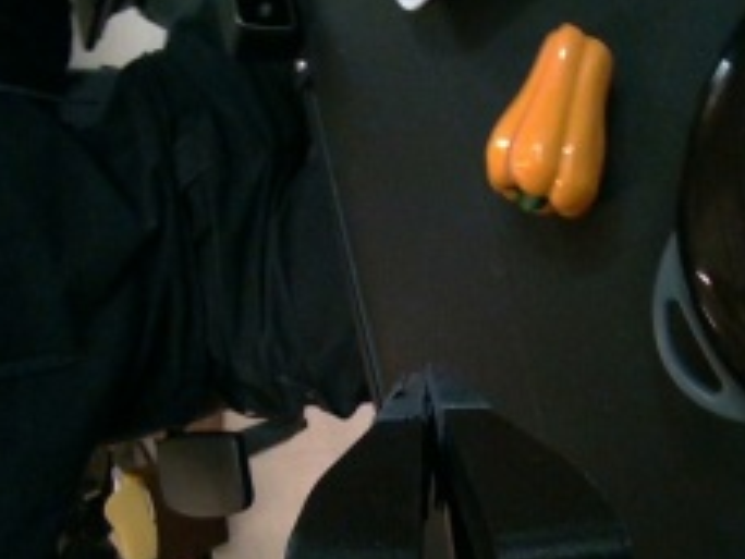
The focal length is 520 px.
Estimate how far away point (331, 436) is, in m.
1.547
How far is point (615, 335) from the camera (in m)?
0.245
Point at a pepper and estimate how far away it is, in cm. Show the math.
Location: (547, 152)
Edges: (513, 99), (603, 145)
Size in the image = √((603 − 513)² + (145 − 99)²) = 101 px
Physical size ≈ 4.1 cm
Distance = focal length × physical size ÷ size in the image = 520 × 4.1 ÷ 101 = 21.1 cm
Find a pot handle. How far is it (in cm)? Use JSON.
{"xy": [727, 400], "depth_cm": 17.3}
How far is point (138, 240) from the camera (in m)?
0.528
